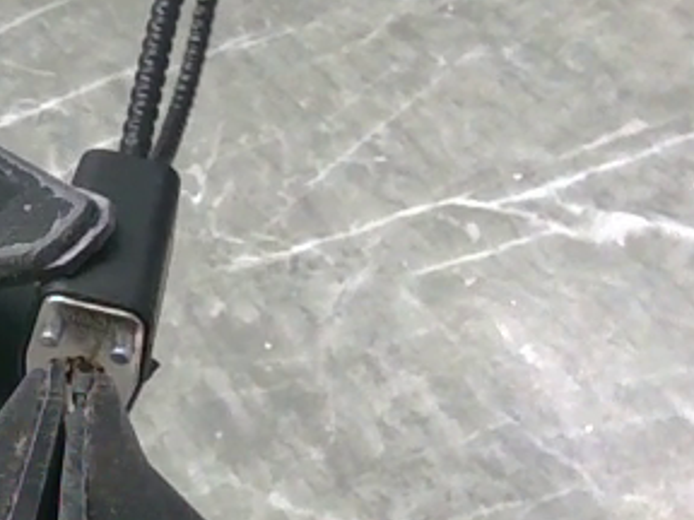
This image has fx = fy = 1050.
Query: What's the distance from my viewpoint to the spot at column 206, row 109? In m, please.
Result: 0.541 meters.
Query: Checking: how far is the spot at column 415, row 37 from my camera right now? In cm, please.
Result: 51.3 centimeters.
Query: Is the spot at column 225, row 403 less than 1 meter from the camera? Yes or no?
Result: Yes.
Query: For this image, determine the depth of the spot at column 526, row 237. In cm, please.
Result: 44.5 centimeters.
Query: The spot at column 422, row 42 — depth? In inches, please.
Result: 20.1 inches.
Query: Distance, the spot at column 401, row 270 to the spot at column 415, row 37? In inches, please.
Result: 4.8 inches.
